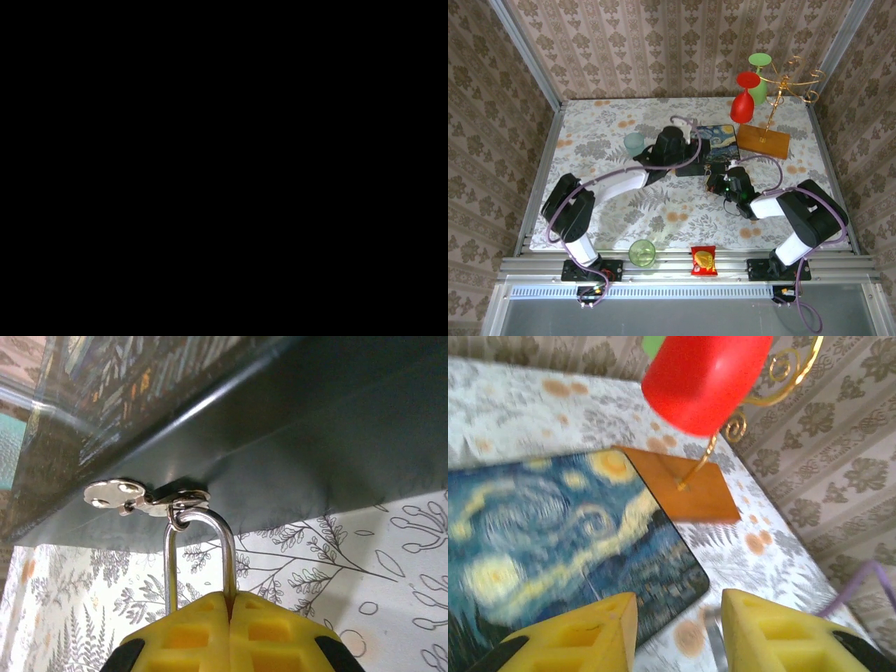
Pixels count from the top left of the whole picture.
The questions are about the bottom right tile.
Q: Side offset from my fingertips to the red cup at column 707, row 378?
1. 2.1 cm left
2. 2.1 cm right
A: 2
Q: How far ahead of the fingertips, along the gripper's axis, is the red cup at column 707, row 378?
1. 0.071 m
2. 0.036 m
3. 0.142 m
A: 3
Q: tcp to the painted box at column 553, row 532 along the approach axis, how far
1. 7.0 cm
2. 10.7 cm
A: 2
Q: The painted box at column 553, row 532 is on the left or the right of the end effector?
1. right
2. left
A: 2
